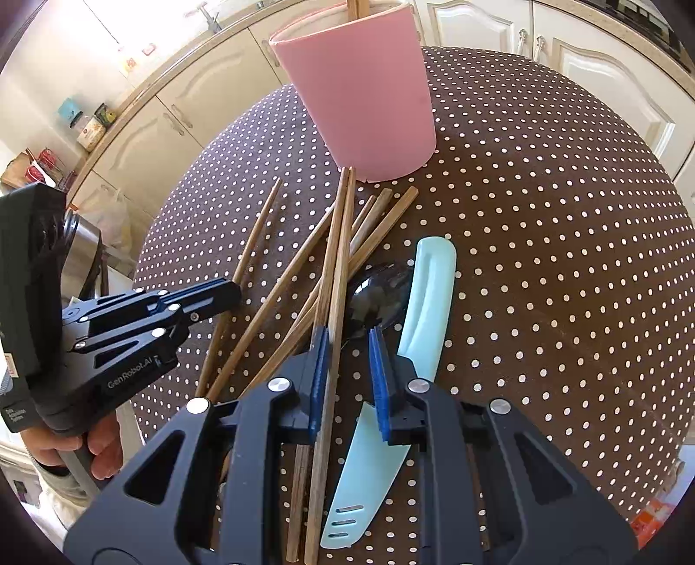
the surface at (x=551, y=276) z-depth: 119 millimeters
estimated 3D distance, the surface at (x=551, y=276) to the surface at (x=330, y=77): 160 millimeters
nearer of the surface at (x=266, y=111) and the surface at (x=218, y=427): the surface at (x=218, y=427)
closest between the surface at (x=351, y=126) and the surface at (x=330, y=77): the surface at (x=330, y=77)
the surface at (x=160, y=327) range from camera: 111 millimeters
